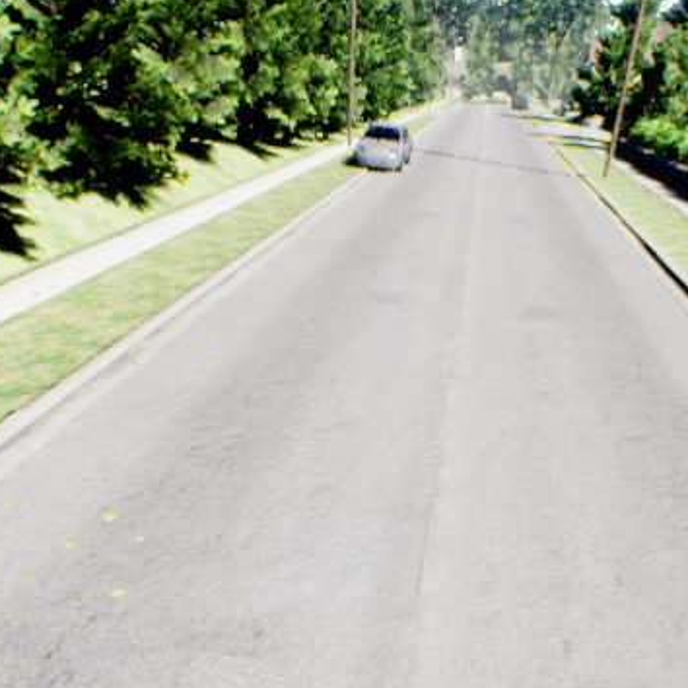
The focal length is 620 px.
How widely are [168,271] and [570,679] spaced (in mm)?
10109

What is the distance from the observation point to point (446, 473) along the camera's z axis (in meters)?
6.08

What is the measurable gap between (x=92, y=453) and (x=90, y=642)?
2.54 metres

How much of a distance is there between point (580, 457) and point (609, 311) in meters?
5.33

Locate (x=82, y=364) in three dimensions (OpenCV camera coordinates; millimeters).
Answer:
(-3276, 314, 8072)

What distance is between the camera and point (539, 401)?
7.62 metres

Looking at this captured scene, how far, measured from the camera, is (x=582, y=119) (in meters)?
66.5

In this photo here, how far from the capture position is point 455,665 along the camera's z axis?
12.8 feet

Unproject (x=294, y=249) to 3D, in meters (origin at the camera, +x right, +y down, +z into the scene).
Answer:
(-1.06, -1.99, 14.30)

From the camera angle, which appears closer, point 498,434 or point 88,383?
point 498,434

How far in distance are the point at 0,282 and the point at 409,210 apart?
37.4 feet

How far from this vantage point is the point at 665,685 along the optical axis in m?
3.77

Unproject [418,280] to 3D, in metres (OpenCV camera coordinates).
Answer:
(1.49, -1.15, 12.32)

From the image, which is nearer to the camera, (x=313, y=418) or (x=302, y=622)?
(x=302, y=622)

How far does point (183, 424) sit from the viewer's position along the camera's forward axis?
272 inches

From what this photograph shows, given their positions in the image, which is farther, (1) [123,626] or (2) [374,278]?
(2) [374,278]

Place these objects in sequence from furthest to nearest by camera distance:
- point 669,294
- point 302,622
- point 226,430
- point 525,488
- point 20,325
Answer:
point 669,294
point 20,325
point 226,430
point 525,488
point 302,622

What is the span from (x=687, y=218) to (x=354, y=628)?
18926 millimetres

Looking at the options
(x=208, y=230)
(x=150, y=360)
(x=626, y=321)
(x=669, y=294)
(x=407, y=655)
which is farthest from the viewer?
(x=208, y=230)

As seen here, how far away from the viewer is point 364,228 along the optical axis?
16.6 meters

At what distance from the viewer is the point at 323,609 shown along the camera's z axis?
4382 mm

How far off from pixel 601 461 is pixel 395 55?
54237mm

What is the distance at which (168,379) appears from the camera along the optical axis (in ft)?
26.1
